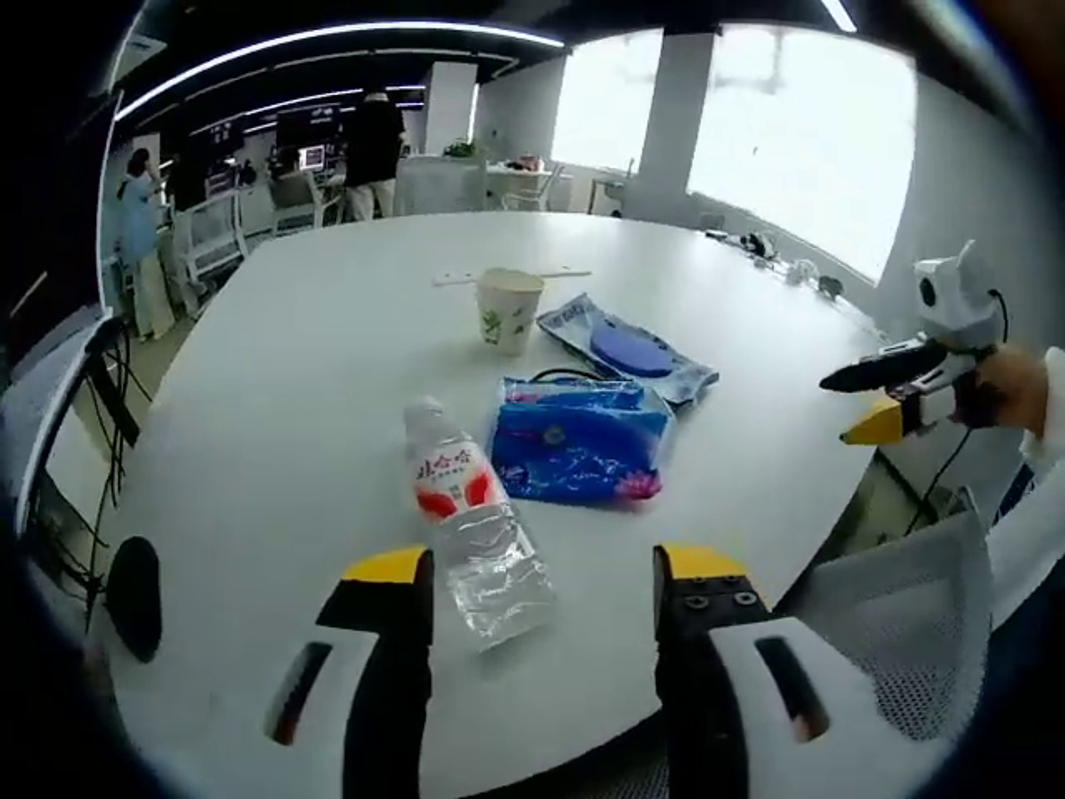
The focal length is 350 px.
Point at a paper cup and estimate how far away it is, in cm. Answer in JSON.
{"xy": [508, 292], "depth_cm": 33.4}
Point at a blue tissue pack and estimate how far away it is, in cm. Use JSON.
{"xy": [623, 350], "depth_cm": 40.9}
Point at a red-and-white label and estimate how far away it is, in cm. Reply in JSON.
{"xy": [456, 481], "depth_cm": 18.8}
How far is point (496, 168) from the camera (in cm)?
320.6
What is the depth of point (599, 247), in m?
0.821
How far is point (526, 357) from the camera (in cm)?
39.2
